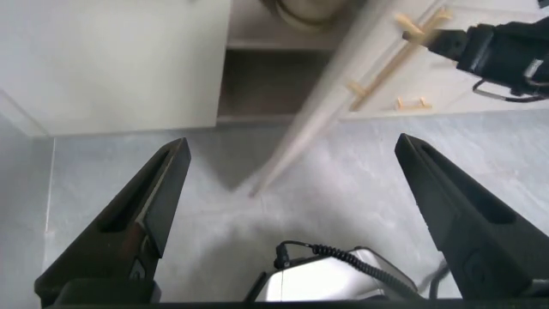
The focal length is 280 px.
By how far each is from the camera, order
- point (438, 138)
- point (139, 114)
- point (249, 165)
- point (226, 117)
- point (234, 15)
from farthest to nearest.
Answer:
point (438, 138)
point (249, 165)
point (226, 117)
point (139, 114)
point (234, 15)

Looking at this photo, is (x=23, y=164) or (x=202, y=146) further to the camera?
(x=202, y=146)

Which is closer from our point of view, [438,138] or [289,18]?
[289,18]

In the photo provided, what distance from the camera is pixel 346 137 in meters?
1.001

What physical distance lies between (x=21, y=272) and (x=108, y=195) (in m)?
0.224

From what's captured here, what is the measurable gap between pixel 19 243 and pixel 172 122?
0.396 m

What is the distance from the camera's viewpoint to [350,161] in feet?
3.168

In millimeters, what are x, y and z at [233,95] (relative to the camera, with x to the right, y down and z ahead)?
(-109, -170, 782)

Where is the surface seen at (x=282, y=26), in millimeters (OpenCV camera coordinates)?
(19, -266, 572)

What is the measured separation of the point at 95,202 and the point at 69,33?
0.450 metres

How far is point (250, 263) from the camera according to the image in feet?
2.490

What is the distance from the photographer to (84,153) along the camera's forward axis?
2.410 ft

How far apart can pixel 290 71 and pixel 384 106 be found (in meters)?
0.323

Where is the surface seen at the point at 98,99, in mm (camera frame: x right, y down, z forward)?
(-343, -113, 549)

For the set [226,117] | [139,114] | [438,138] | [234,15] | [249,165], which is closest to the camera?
[234,15]

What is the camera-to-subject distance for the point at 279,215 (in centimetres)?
83.0

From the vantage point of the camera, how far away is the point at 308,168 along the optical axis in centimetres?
91.0

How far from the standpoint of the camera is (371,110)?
35.58 inches

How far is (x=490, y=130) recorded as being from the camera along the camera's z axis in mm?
1241

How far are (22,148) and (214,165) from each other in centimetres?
43.1

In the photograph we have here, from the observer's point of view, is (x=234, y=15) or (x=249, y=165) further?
(x=249, y=165)

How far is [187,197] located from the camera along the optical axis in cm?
77.8

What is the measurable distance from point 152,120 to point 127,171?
18.5 cm
